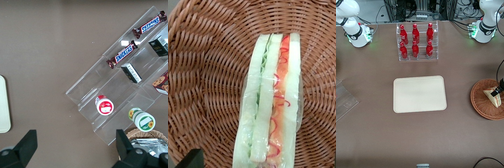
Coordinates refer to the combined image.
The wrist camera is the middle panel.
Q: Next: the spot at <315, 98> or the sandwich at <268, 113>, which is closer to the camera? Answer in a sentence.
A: Comparing how far the spot at <315, 98> and the sandwich at <268, 113> are from the camera, the nearer is the sandwich at <268, 113>.
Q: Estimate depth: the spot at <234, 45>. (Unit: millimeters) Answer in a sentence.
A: From the viewpoint of this photo, the spot at <234, 45> is 273 mm away.
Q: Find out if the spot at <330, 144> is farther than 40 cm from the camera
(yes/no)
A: no
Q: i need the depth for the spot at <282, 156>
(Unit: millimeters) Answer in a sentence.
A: In camera coordinates, the spot at <282, 156> has a depth of 172 mm.
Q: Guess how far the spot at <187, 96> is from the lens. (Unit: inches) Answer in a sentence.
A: The z-distance from the camera to the spot at <187, 96> is 11 in.
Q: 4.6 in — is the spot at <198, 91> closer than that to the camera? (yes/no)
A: no
